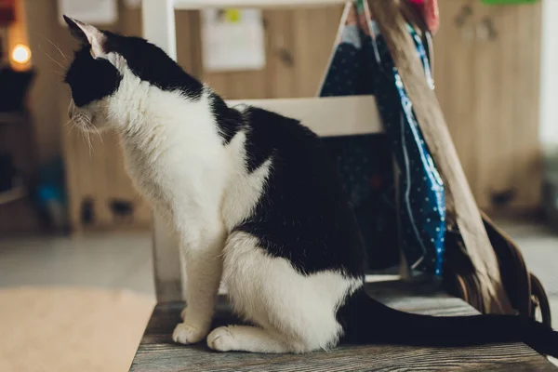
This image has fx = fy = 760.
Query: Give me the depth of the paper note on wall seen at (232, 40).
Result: 8.8 feet
